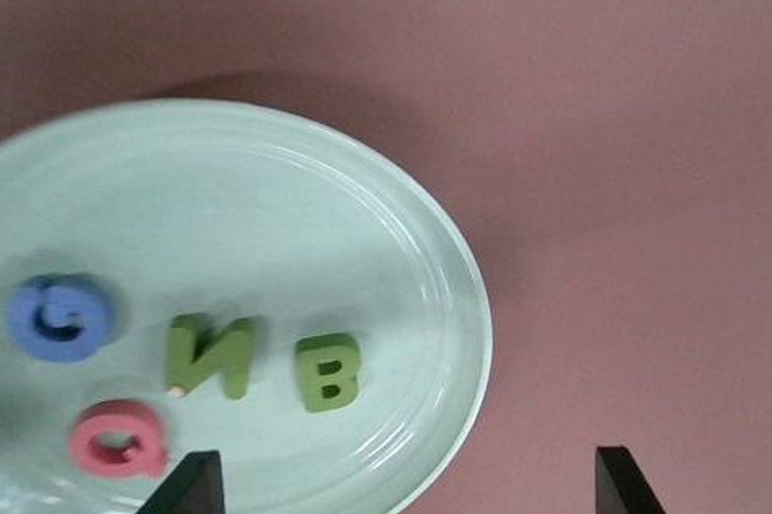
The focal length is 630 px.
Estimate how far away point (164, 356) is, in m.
0.236
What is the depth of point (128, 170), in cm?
20.0
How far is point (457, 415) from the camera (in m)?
0.261
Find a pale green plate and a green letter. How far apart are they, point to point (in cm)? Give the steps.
Pale green plate: at (224, 209), depth ≈ 21.7 cm
Green letter: at (325, 359), depth ≈ 24.2 cm
Gap in the image plane ≈ 6.4 cm
Depth gap = 24.2 − 21.7 = 2.5 cm
Total distance = √(gap in the image plane² + depth gap²) = √(6.4² + 2.5²) = 6.9 cm
